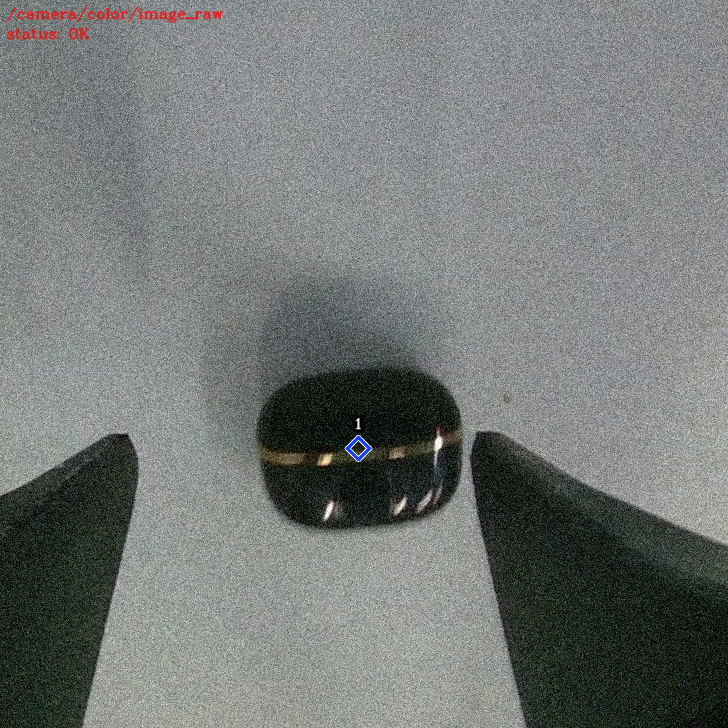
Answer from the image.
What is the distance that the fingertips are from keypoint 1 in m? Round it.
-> 0.02 m
